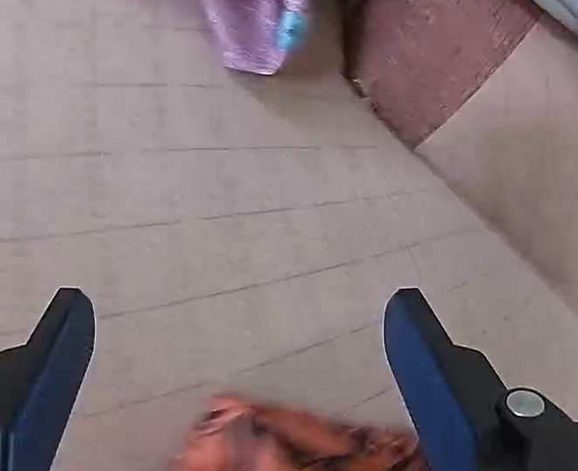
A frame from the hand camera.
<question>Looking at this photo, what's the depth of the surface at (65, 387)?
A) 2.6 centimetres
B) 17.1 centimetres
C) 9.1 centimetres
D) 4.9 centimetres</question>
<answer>C</answer>
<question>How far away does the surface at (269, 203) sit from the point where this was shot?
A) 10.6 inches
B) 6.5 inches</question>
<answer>A</answer>
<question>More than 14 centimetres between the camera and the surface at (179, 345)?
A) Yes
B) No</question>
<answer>A</answer>
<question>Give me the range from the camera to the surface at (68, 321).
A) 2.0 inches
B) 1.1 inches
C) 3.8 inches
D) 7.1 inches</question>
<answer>C</answer>
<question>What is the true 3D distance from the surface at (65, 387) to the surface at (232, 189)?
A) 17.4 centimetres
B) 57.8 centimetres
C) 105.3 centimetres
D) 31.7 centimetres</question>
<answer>A</answer>
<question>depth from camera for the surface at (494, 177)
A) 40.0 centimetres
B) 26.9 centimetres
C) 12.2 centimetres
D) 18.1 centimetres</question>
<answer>A</answer>
